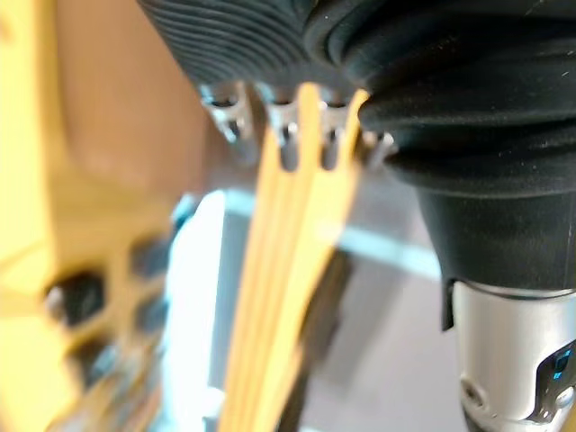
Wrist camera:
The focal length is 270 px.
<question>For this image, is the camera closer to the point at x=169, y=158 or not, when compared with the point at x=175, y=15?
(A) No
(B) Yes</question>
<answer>(A)</answer>
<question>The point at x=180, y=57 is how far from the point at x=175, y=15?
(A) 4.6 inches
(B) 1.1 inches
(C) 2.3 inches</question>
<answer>(B)</answer>
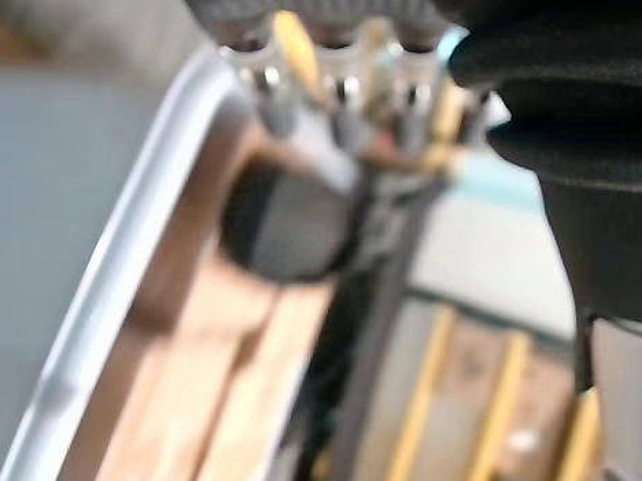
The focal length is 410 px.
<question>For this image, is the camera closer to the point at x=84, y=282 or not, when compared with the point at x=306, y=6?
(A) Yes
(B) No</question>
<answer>(B)</answer>
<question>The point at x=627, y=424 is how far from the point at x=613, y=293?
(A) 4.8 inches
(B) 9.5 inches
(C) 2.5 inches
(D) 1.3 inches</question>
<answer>(D)</answer>
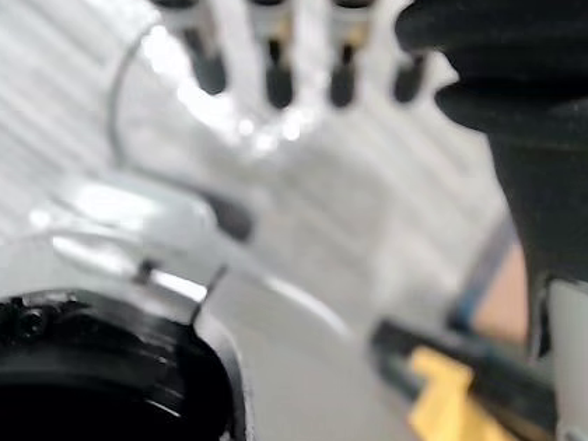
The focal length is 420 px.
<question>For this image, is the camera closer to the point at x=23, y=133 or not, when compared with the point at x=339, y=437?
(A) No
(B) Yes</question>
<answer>(A)</answer>
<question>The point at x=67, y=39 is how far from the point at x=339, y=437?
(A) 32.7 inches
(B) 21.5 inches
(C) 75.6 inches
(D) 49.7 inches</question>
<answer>(B)</answer>
